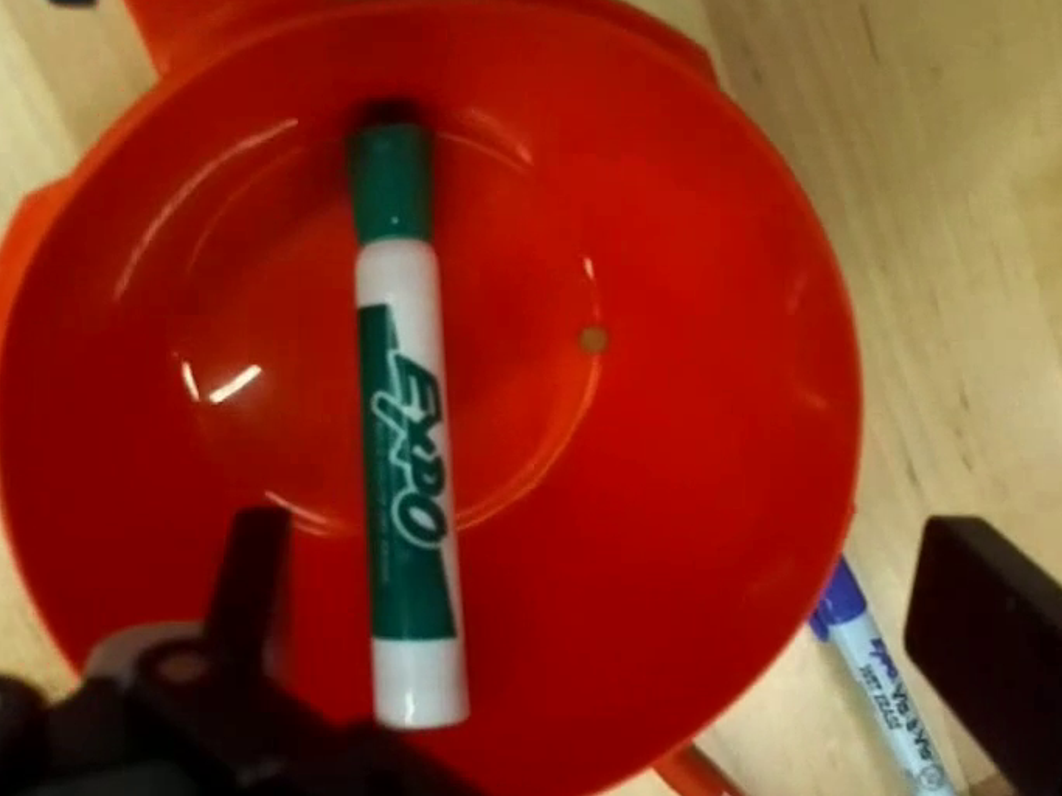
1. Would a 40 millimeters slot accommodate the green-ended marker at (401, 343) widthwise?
Yes
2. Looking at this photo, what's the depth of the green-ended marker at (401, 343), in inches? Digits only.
8.7
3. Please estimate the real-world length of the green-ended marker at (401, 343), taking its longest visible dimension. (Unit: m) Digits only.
0.119
